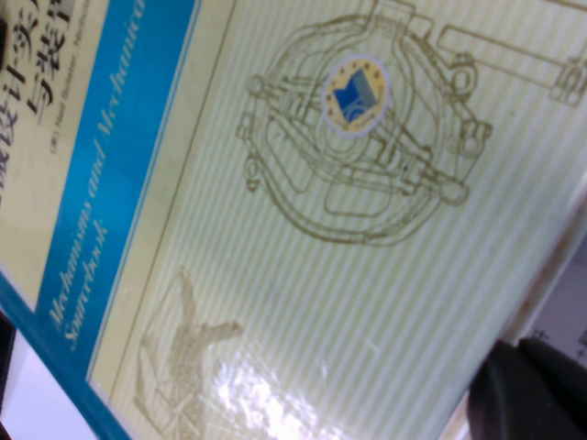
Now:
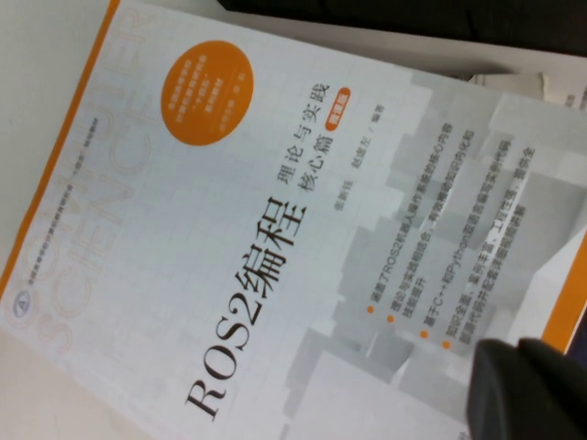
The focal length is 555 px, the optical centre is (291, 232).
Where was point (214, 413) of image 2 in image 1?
out of view
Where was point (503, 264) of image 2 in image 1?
out of view
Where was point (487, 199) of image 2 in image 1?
out of view
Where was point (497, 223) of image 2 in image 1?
out of view
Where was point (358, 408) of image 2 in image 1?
out of view
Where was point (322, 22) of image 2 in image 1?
out of view
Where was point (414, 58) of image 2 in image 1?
out of view
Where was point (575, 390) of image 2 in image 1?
on the gripper
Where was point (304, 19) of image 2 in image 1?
out of view
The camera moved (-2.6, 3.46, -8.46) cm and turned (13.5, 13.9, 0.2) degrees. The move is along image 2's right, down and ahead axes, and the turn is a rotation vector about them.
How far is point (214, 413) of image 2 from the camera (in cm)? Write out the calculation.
Same point in image 1: out of view, so can't triangulate
Estimated depth ≈ 23.7 cm
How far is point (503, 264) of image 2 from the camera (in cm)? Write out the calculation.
Same point in image 1: out of view, so can't triangulate
Estimated depth ≈ 20.1 cm
